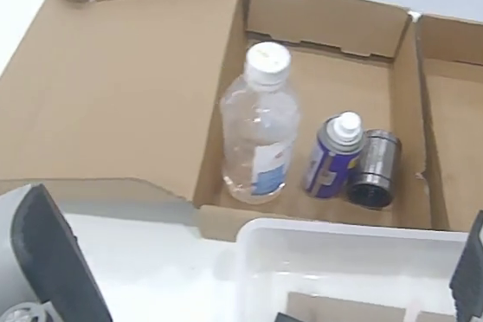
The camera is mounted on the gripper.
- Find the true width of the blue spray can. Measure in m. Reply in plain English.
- To grasp the blue spray can, the gripper must open about 0.043 meters.
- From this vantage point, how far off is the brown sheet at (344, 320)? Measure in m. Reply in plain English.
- The brown sheet has a depth from the camera of 0.393 meters.
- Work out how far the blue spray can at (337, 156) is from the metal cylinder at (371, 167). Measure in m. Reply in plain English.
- Taking depth into account, the blue spray can and the metal cylinder are 0.061 meters apart.
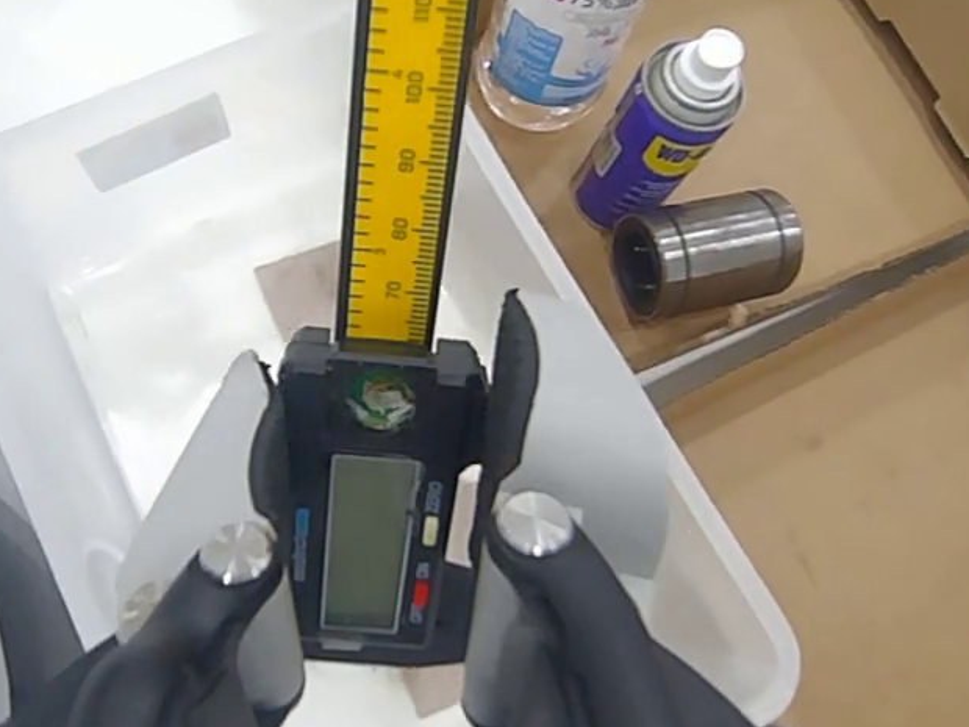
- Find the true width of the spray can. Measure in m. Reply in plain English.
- To grasp the spray can, the gripper must open about 0.042 meters.
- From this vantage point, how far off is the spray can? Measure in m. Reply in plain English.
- The spray can has a depth from the camera of 0.302 meters.
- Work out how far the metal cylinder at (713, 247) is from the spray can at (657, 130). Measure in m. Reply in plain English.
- Taking depth into account, the metal cylinder and the spray can are 0.061 meters apart.
